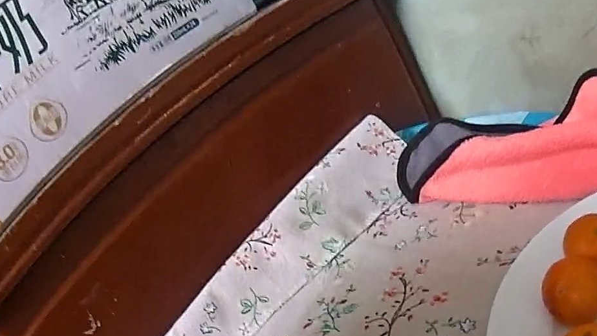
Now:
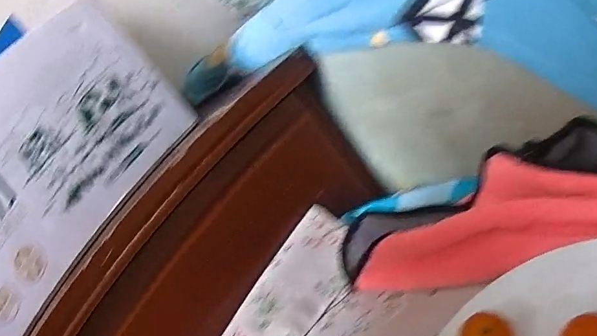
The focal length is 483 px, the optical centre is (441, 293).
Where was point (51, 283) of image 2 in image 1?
[69, 144]
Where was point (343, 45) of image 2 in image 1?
out of view
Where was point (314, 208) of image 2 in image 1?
[370, 117]
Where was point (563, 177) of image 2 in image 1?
out of view
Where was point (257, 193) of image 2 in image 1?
[315, 88]
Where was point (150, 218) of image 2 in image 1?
[200, 85]
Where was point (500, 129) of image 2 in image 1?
[590, 60]
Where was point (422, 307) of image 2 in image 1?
[499, 219]
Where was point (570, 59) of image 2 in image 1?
out of view
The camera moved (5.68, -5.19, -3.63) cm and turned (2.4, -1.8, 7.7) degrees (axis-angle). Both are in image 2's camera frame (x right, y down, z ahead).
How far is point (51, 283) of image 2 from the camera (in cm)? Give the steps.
Same point in image 1: (69, 144)
Lens distortion: too large to triangulate
Depth by eye ≈ 31.2 cm
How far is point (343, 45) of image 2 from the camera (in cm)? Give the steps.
Same point in image 1: out of view, so can't triangulate
Depth by eye ≈ 39.6 cm
